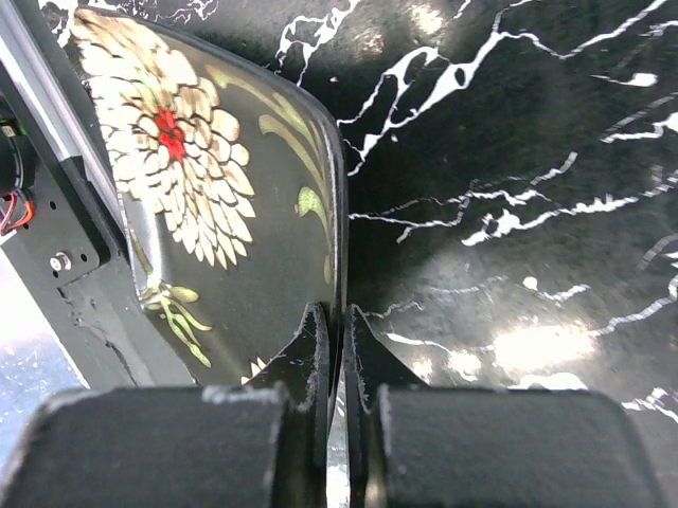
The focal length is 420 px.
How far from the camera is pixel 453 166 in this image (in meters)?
0.186

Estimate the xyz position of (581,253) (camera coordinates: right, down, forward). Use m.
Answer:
(0.103, -0.002, 0.179)

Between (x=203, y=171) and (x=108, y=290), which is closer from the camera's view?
(x=203, y=171)

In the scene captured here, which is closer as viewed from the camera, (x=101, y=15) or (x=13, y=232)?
(x=101, y=15)

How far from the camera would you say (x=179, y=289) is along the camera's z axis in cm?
24.7

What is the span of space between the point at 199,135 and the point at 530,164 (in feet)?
0.477

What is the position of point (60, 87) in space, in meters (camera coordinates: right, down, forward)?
(-0.175, -0.107, 0.255)

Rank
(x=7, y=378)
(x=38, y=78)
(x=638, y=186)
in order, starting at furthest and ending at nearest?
1. (x=7, y=378)
2. (x=38, y=78)
3. (x=638, y=186)

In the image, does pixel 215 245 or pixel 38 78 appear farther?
pixel 38 78

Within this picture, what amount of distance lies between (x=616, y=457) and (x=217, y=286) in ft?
0.701

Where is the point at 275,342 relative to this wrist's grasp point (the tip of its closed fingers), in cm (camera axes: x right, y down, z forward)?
(-3.1, 2.2, 5.4)

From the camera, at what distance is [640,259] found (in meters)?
0.172

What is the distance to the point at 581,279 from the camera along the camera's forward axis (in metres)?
0.183

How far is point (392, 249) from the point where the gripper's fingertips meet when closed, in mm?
71

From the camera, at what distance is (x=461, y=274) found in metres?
0.202

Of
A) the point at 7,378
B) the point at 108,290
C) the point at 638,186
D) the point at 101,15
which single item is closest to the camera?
the point at 638,186

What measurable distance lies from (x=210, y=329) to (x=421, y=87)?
173 mm

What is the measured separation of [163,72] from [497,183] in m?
0.155

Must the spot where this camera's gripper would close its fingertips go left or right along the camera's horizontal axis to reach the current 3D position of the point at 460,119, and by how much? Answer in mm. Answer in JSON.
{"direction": "right", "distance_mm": 52}

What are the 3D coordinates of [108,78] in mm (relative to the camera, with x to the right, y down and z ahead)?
(-115, -88, 202)

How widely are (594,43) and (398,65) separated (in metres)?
0.075

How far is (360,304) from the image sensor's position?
0.229m

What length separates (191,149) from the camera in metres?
0.196

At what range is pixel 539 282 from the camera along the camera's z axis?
190mm

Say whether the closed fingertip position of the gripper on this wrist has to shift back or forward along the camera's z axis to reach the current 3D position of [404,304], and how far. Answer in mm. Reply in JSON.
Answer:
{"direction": "forward", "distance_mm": 70}

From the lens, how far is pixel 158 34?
0.173 meters

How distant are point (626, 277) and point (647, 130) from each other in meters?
0.061
